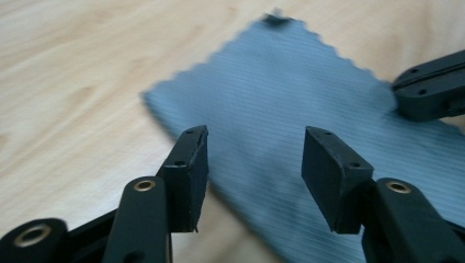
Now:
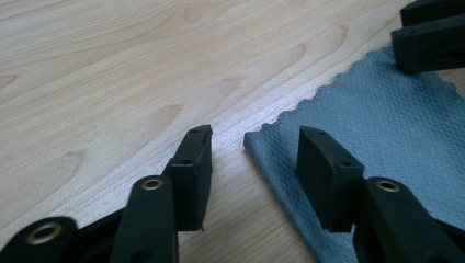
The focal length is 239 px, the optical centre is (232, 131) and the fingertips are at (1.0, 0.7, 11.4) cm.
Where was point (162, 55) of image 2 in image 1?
[78, 51]
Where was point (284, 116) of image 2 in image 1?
[181, 75]
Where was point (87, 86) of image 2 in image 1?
[9, 83]
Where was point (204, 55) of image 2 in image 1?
[115, 46]
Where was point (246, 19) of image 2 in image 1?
[151, 14]
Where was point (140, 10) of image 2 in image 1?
[58, 19]
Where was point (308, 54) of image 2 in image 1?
[203, 32]
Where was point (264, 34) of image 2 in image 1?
[167, 23]
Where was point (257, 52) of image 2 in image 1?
[159, 37]
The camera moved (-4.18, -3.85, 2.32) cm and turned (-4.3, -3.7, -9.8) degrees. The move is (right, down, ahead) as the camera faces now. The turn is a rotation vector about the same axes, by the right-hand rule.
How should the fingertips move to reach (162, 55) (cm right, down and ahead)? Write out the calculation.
Match in image 1: (78, 51)
Lens distortion: small
Without the rotation = (78, 51) rotated by (4.3, 3.7, 9.8) degrees = (111, 10)
Shift in x = 111 − 162 = -51 px
Pixels from centre = 111 − 232 = -121 px
Depth = (focal length × move right − pixels from centre × move ahead) ÷ shift = (239 × (-4.18) − (-121) × 2.32) ÷ (-51) = (-999.02 − (-280.72)) ÷ (-51) = -718.3 ÷ (-51) = 14.1 cm
Right of the camera = (x − centre x) × depth ÷ focal length = (162 − 232) × 14.1 ÷ 239 = -4.1 cm
Down from the camera = (y − centre y) × depth ÷ focal length = (55 − 131) × 14.1 ÷ 239 = -4.5 cm
Offset = (right, down, depth) − fingertips = (-4.1, -4.5, 14.1) − (1.0, 0.7, 11.4) = (-5.1, -5.2, 2.7) cm
Between the fingers? no
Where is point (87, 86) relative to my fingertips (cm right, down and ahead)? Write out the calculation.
Match in image 1: (9, 83)
Lens distortion: small
Without the rotation = (9, 83) rotated by (4.3, 3.7, 9.8) degrees = (44, 32)
Shift in y = 32 − 86 = -54 px
Pixels from centre = 32 − 131 = -99 px
Depth = (focal length × move down − pixels from centre × move ahead) ÷ shift = (239 × (-3.85) − (-99) × 2.32) ÷ (-54) = (-920.15 − (-229.68)) ÷ (-54) = -690.47 ÷ (-54) = 12.8 cm
Right of the camera ≈ -7.9 cm
Down from the camera ≈ -2.5 cm
Offset = (right, down, depth) − fingertips = (-7.9, -2.5, 12.8) − (1.0, 0.7, 11.4) = (-8.9, -3.2, 1.4) cm
Between the fingers? no
